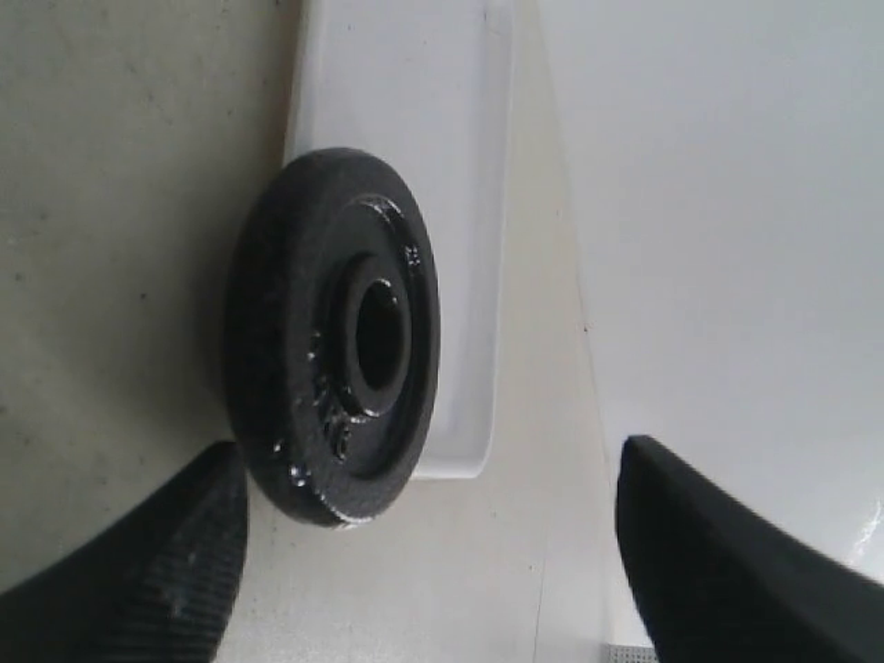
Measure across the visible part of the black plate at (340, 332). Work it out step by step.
True size ≈ 8.3 cm
Edges: (331, 149), (331, 526)
Size in the image = 526 - 149 = 377 px
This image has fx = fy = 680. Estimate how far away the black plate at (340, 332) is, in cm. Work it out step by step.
Distance = focal length × true size / size in the image = 680 × 8.3 / 377 = 15.0 cm
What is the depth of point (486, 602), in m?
0.34
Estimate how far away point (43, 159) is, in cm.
10.9
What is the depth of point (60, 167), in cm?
11.2
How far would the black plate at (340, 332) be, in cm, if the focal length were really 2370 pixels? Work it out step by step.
Distance = focal length × true size / size in the image = 2370 × 8.3 / 377 = 52.2 cm
